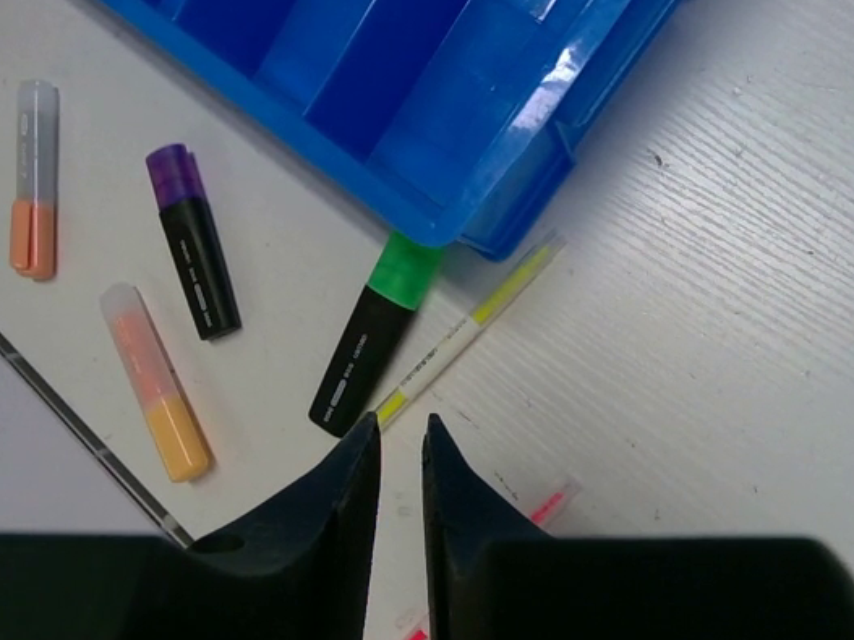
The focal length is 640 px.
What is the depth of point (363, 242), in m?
0.311
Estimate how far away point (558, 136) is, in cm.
23.2
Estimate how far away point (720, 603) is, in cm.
3.2
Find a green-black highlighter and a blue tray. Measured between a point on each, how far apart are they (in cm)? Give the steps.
Green-black highlighter: pixel (397, 289), depth ≈ 28.8 cm
Blue tray: pixel (444, 83), depth ≈ 28.8 cm
Difference in the image plane ≈ 9.6 cm
Depth difference = 28.8 - 28.8 = 0.0 cm
Straight-line distance = sqrt(difference in the image plane^2 + depth difference^2) = sqrt(9.6^2 + 0.0^2) = 9.6 cm
